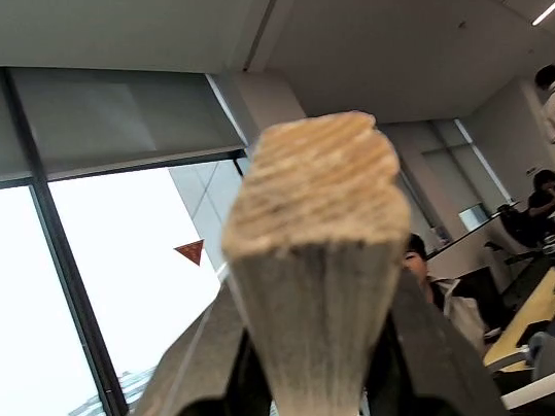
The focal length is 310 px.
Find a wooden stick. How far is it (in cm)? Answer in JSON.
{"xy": [335, 281], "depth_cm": 5.7}
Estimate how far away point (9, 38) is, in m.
1.318
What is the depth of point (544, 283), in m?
1.397
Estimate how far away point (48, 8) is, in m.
1.294
